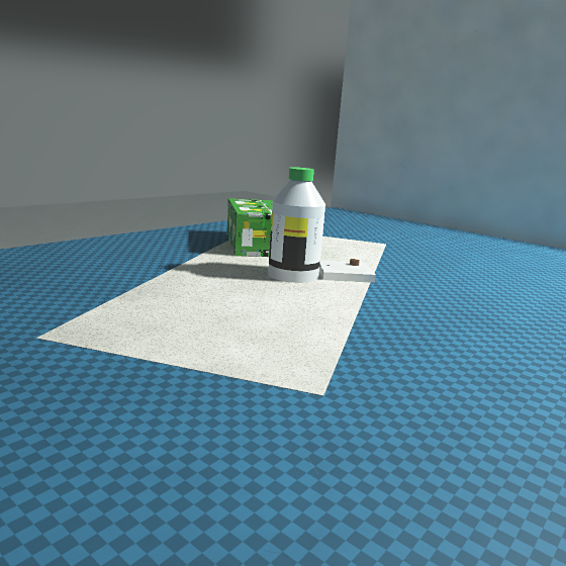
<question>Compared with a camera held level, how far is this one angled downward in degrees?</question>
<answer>17</answer>
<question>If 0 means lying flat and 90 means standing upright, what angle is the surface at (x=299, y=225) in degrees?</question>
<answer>90</answer>
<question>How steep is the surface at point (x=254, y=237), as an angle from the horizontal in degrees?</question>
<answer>90</answer>
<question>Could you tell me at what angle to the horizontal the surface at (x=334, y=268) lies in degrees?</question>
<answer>1</answer>
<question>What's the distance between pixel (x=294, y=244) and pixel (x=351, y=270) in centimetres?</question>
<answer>9</answer>
